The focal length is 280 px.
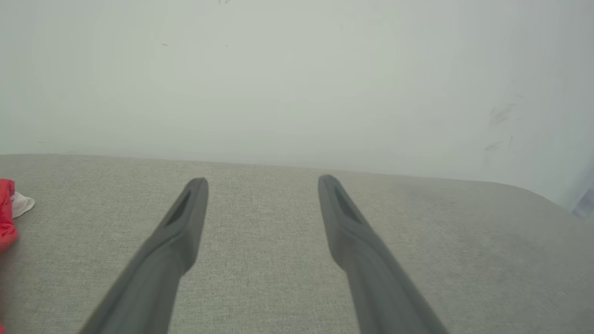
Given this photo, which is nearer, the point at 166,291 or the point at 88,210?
the point at 166,291

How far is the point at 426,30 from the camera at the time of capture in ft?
2.016

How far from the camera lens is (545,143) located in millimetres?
843

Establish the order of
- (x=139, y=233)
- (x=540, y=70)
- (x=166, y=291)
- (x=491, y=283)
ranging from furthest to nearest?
(x=540, y=70), (x=491, y=283), (x=139, y=233), (x=166, y=291)

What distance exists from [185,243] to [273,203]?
0.298 m

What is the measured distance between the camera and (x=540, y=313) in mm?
298

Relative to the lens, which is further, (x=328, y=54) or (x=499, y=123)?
(x=499, y=123)

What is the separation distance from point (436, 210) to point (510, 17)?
52.8 centimetres

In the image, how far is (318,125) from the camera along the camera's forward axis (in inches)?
26.09

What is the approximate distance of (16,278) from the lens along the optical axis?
211 mm

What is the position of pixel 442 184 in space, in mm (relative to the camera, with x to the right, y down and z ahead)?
(274, 33, 546)

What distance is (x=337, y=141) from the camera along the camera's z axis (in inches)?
27.27

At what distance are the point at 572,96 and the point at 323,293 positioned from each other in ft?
3.106

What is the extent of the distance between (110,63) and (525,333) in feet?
2.387

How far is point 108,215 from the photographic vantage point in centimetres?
29.6

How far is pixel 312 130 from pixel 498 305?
1.538 feet

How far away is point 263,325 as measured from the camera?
0.225m

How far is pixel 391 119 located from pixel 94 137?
68.4 cm

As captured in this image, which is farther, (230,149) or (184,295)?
(230,149)

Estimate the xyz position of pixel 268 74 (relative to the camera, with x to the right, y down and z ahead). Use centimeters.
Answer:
(-6.1, -19.5, 58.4)

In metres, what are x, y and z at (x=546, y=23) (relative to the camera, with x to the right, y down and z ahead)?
(0.591, -0.341, 0.666)

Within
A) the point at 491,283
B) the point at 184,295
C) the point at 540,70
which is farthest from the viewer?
the point at 540,70

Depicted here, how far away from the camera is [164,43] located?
51.4 cm
